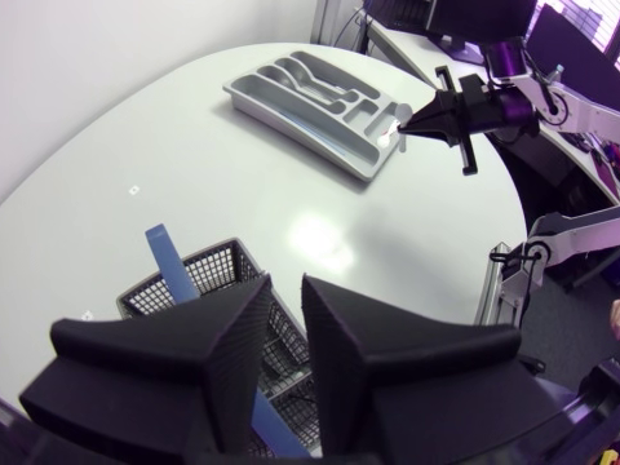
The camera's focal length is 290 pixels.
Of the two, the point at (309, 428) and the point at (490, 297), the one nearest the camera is the point at (309, 428).
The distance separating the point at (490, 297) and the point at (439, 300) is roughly 9.5 cm.
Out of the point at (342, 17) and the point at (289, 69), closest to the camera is the point at (289, 69).
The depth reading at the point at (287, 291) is 40.7 cm.
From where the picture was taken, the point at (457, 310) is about 43.6 cm away.
